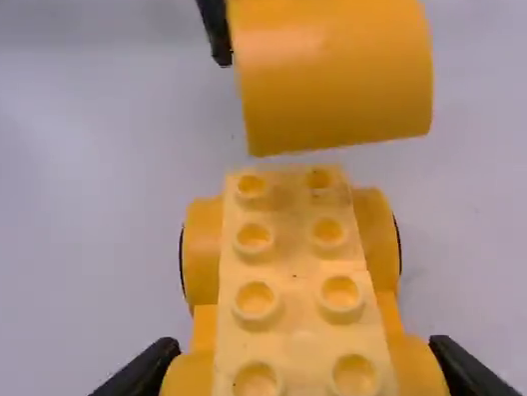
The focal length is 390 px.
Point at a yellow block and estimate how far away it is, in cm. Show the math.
Position in the image: (330, 45)
Opposite edges: (236, 65), (428, 41)
Apparent span = √((428 - 236)² + (65 - 41)²) = 193 px
Actual span ≈ 3.1 cm
Distance = focal length · actual span / apparent span = 390 · 3.1 / 193 = 6.3 cm
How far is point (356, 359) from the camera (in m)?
0.07
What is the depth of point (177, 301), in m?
0.12
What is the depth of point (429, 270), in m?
0.13
